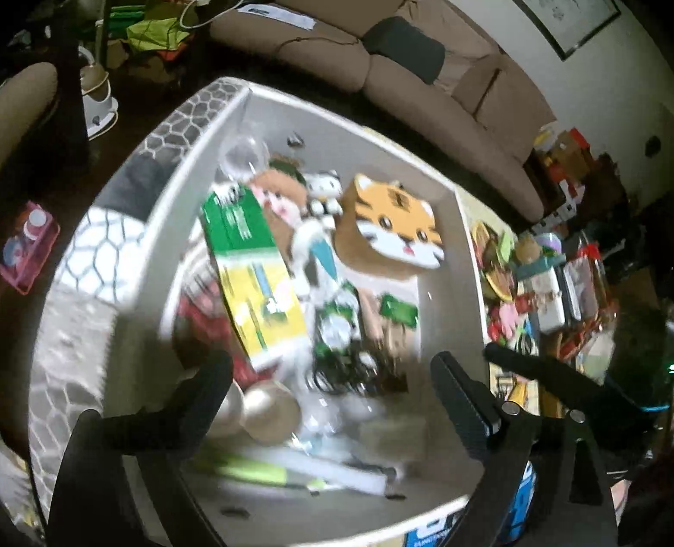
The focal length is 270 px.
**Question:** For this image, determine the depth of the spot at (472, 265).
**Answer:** About 0.287 metres

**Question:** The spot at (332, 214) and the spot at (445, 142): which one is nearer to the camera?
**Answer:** The spot at (332, 214)

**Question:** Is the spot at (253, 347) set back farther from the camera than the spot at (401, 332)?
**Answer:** No

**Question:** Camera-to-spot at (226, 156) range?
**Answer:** About 0.243 metres

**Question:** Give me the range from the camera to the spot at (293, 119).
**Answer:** About 0.264 metres

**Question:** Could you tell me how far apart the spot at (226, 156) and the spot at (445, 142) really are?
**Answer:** About 0.969 metres

